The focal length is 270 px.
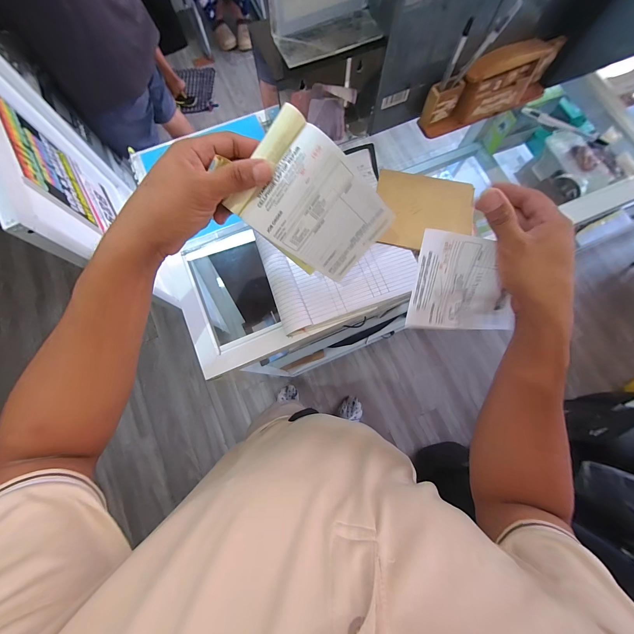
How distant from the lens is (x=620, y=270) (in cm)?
143.5

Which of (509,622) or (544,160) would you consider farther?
(544,160)

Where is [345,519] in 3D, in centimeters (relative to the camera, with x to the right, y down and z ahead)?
(2.0, 14.6, 19.6)

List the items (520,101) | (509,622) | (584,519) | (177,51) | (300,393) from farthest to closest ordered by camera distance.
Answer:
1. (177,51)
2. (300,393)
3. (584,519)
4. (520,101)
5. (509,622)

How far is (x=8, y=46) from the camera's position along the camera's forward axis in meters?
0.79

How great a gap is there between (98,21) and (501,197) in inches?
45.16

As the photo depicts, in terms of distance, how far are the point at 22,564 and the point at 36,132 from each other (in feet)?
2.97

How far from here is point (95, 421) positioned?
278 millimetres

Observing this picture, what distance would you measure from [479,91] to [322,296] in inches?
15.85

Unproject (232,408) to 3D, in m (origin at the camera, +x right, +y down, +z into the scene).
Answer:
(-0.420, 0.455, 1.344)

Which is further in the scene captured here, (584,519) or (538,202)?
(584,519)

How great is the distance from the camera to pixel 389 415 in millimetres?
1329

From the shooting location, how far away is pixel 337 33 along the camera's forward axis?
1.102 feet

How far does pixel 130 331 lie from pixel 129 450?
132.0 centimetres

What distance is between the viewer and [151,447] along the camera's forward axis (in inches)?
49.84

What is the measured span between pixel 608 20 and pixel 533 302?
0.47 m

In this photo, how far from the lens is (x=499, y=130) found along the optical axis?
0.68m

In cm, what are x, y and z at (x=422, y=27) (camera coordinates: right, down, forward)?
(13.5, -37.0, 34.7)

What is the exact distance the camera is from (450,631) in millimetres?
144

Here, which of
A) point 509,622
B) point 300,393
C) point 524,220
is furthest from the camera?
point 300,393

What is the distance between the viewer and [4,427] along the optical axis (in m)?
0.24

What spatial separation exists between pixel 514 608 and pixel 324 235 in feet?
1.04

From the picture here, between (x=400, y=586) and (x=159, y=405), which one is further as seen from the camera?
(x=159, y=405)
